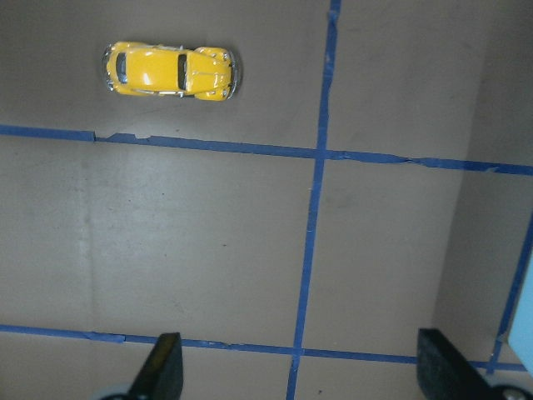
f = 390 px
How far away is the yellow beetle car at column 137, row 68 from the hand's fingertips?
0.282 metres.
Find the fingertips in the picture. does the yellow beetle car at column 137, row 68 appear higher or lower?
Higher.
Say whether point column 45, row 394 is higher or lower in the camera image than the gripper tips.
Lower.
